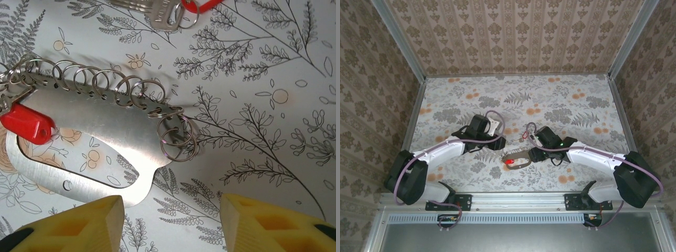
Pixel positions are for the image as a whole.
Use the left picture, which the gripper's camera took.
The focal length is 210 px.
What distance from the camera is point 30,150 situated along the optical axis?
15.9cm

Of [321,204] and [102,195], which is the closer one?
[321,204]

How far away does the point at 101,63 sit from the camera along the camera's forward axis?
0.482 feet

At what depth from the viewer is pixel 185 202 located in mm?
135

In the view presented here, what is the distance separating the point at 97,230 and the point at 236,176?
0.092 meters

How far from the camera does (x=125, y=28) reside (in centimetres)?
14.3

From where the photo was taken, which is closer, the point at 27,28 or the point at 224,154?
the point at 224,154

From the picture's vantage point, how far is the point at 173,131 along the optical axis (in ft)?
0.448

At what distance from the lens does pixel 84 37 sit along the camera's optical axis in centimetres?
14.9

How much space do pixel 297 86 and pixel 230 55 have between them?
4.5 centimetres

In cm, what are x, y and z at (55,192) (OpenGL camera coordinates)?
(-8.7, -5.1, -15.4)

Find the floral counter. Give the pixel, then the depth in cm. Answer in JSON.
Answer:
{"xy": [273, 63], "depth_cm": 12.5}

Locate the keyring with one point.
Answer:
(100, 123)

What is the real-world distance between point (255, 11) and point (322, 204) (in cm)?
12.4

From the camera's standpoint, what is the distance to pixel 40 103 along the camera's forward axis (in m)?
0.156

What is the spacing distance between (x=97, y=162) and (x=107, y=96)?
48 millimetres

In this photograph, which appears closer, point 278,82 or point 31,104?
point 278,82

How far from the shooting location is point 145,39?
14.0 cm

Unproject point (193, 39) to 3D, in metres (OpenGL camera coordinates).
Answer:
(0.016, 0.057, -0.134)
